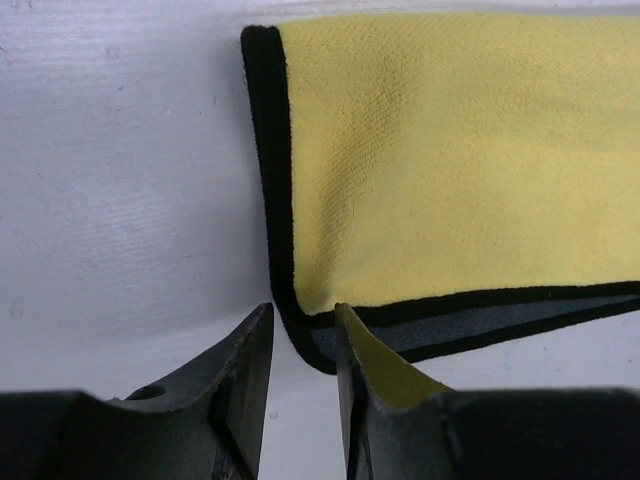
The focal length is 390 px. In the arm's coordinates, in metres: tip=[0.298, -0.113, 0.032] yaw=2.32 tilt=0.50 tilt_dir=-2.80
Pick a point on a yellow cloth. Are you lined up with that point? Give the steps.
Yellow cloth: pixel (465, 145)
Where the gripper would land: (299, 291)
Gap right in the image ≈ 0.068 m
Gap up in the image ≈ 0.057 m
Image right, in the arm's axes = (cos(yaw), sin(yaw)) = (cos(2.32), sin(2.32)) = (-0.681, 0.732)
Image up, in the arm's axes = (-sin(yaw), cos(yaw)) = (-0.732, -0.681)
Move = gap right × image right + gap up × image up = 0.068 × (-0.681, 0.732) + 0.057 × (-0.732, -0.681) = (-0.088, 0.011) m
Goal = tip + move = (0.298, -0.113) + (-0.088, 0.011) = (0.210, -0.102) m
Length of the move = √((-0.088)² + 0.011²) = 0.089 m
Lined up (within 0.02 m)? 0.089 ≥ 0.02, so no
